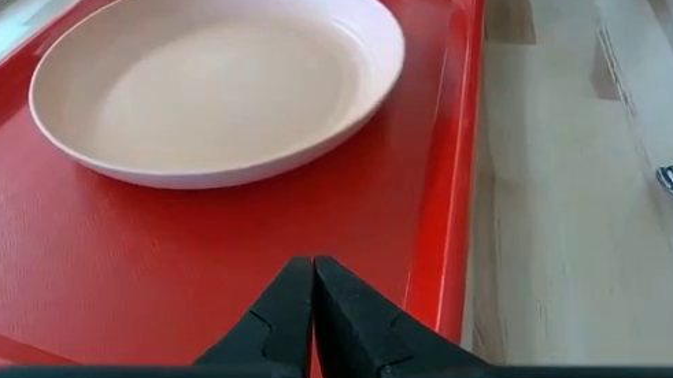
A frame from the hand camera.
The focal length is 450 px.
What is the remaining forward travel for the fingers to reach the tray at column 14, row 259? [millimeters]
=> about 115 mm
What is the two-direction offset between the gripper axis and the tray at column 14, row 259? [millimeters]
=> left by 150 mm, then down by 56 mm
